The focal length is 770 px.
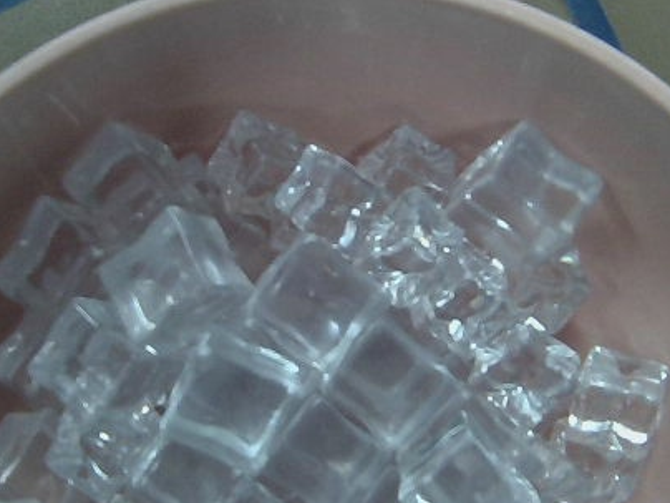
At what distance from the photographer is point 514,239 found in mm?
185

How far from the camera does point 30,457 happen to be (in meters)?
0.180

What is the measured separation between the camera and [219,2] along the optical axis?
0.141 meters

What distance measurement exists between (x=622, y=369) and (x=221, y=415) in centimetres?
9.9

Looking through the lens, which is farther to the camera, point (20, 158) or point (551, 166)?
point (551, 166)

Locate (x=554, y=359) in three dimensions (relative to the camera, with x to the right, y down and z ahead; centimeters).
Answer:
(5.3, 2.6, 19.0)

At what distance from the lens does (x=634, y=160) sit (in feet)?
0.540

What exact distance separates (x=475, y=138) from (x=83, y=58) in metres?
0.092

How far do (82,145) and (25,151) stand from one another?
16mm

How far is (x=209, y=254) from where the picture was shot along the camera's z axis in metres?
0.171

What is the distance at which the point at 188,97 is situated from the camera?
0.549 feet

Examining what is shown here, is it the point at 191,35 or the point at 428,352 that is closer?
the point at 191,35

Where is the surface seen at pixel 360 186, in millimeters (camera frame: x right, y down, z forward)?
(6, -15, 183)

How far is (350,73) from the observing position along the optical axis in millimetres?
170

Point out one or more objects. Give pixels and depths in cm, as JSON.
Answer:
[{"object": "ice", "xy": [312, 442], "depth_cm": 17.2}]

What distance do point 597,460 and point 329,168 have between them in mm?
97

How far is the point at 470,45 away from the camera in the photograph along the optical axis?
0.156 m
